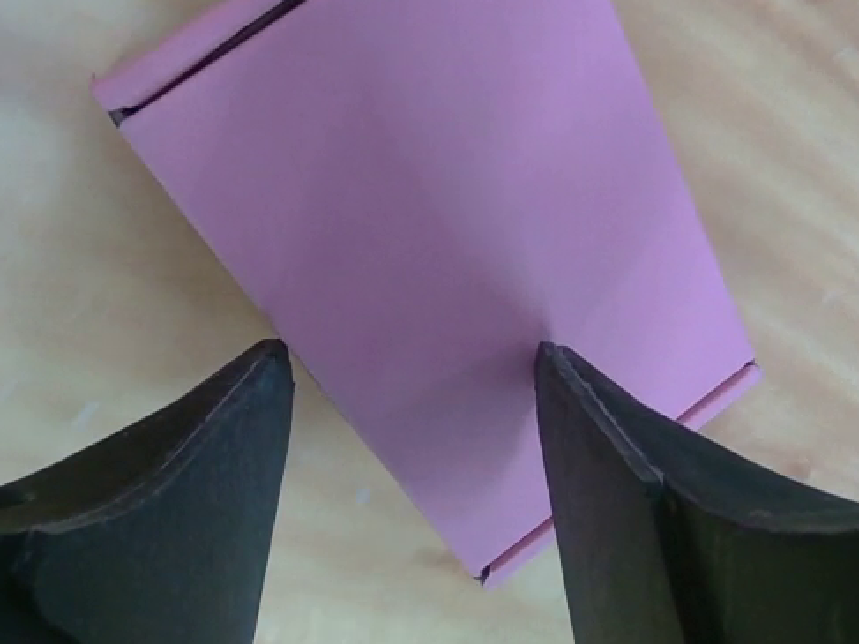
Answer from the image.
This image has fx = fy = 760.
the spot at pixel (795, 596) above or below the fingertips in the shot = below
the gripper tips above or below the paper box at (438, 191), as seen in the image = below
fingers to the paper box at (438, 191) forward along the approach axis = 1.5 cm
